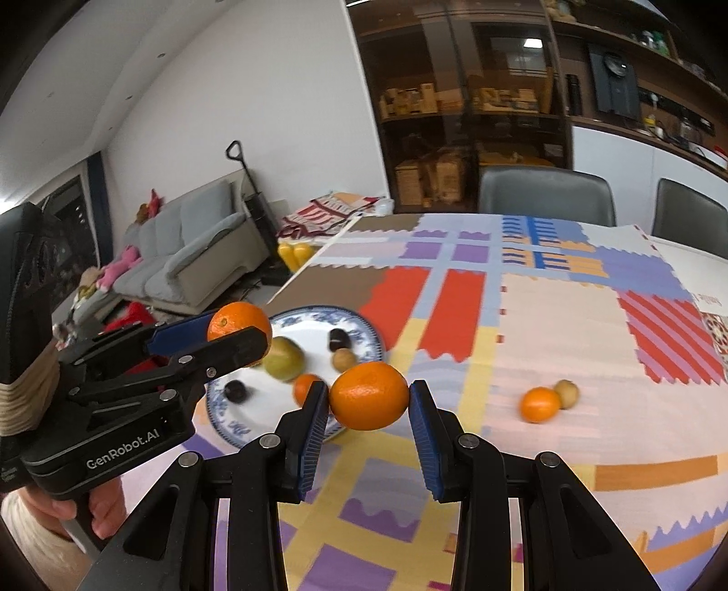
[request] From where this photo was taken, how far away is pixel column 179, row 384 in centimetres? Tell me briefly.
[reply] Maybe 9.5 cm.
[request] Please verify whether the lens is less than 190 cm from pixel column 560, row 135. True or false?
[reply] true
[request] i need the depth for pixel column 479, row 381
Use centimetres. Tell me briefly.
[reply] Approximately 25.5 cm.
